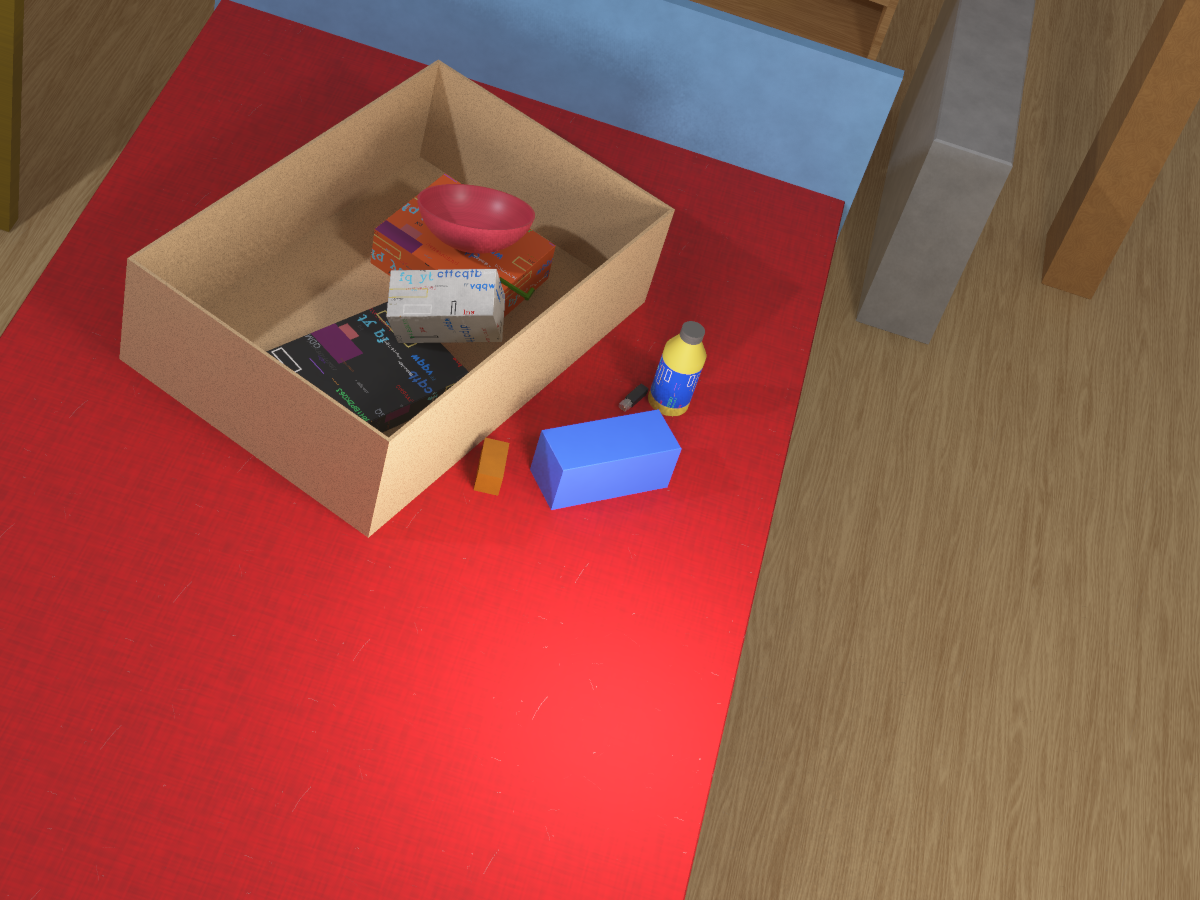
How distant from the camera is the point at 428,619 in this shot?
2419 mm

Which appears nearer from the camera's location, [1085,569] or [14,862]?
[14,862]

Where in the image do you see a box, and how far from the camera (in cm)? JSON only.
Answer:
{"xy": [446, 305], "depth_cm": 259.0}

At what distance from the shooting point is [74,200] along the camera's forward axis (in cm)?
388.2

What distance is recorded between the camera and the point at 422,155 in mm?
2966

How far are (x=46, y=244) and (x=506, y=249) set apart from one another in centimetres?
135.3

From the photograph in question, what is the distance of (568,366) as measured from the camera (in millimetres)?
2752

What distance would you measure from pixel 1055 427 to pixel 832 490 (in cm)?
53.8

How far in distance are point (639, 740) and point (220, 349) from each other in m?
0.669

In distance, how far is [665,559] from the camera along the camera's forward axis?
2.563 m

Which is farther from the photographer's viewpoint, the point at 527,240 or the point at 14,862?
the point at 527,240

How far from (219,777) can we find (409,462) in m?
0.447

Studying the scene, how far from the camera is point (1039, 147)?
468.5cm

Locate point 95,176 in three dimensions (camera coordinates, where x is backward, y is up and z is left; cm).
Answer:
(-393.9, 51.5, 95.1)

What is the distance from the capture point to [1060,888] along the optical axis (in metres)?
3.324

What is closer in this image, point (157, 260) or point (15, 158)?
point (157, 260)

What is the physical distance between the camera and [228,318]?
2.670m

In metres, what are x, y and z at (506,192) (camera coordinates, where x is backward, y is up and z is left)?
(-2.908, 0.358, 0.130)
